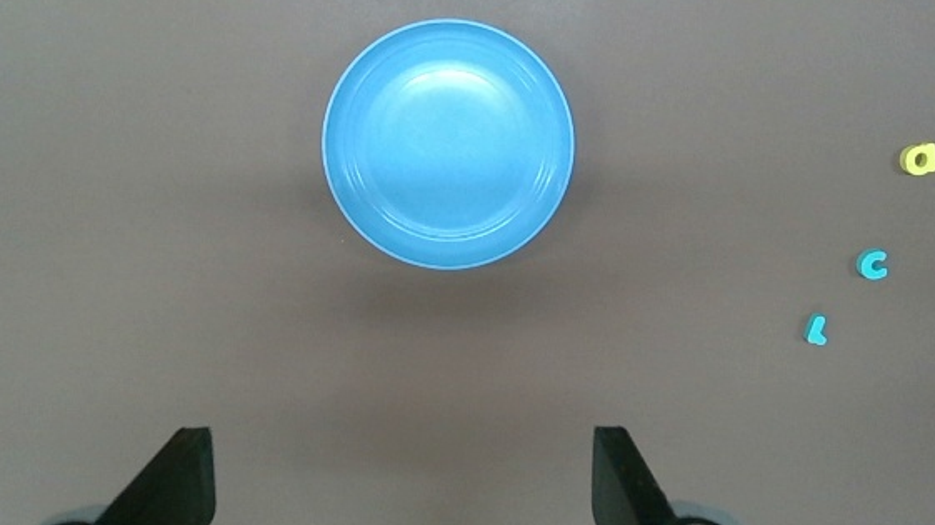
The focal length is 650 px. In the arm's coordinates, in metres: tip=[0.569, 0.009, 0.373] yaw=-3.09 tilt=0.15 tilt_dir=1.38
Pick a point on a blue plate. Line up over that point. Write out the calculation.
Blue plate: pixel (447, 144)
Spot straight below the gripper: (449, 165)
Offset right in the image ≈ -0.001 m
Offset up in the image ≈ 0.018 m
Image right, in the arm's axes = (cos(yaw), sin(yaw)) = (cos(-3.09), sin(-3.09)) = (-0.999, -0.052)
Image up, in the arm's axes = (-sin(yaw), cos(yaw)) = (0.052, -0.999)
Move = offset right * image right + offset up * image up = -0.001 * (-0.999, -0.052) + 0.018 * (0.052, -0.999) = (0.002, -0.018) m
New position = tip + move = (0.569, 0.009) + (0.002, -0.018) = (0.571, -0.009) m
Length of the move = sqrt(0.002^2 + (-0.018)^2) = 0.018 m
Lined up before the move (within 0.02 m)? 0.018 < 0.02, so yes
